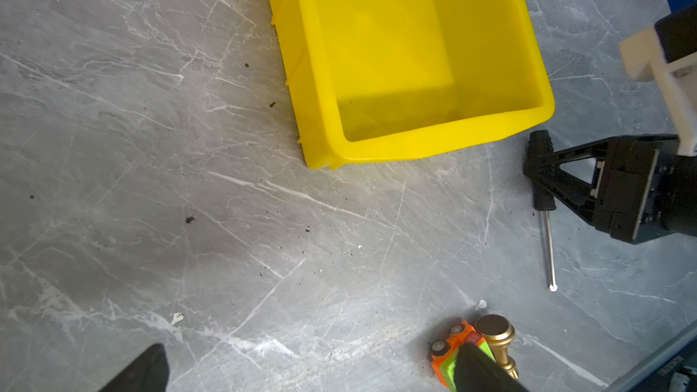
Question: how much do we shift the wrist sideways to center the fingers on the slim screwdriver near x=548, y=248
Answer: For the fingers to line up with the slim screwdriver near x=548, y=248, the hand should shift 228 millimetres right.

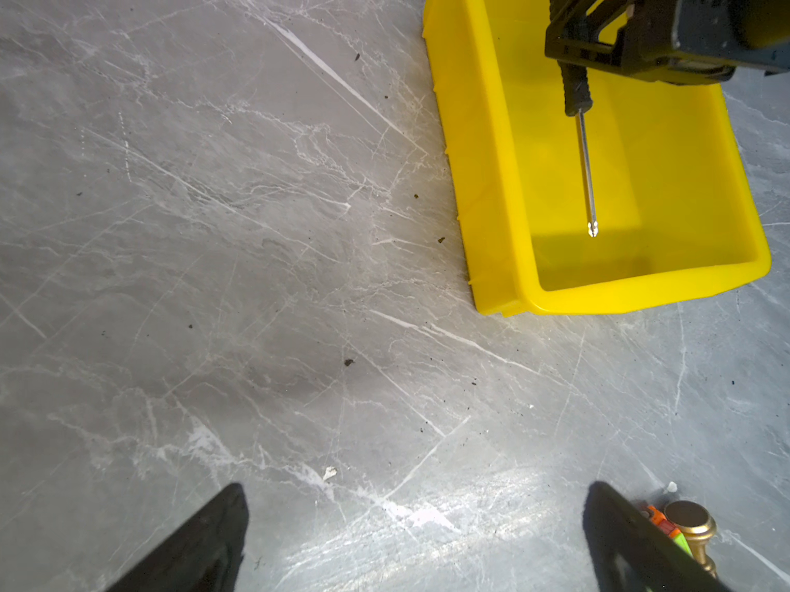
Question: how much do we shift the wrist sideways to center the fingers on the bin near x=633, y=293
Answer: For the fingers to line up with the bin near x=633, y=293, the hand should shift 112 millimetres right.

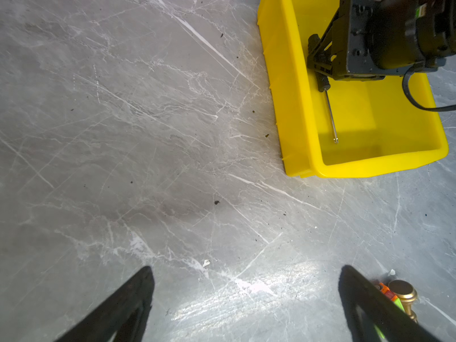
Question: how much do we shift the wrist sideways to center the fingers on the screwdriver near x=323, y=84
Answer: For the fingers to line up with the screwdriver near x=323, y=84, the hand should shift 99 millimetres right.

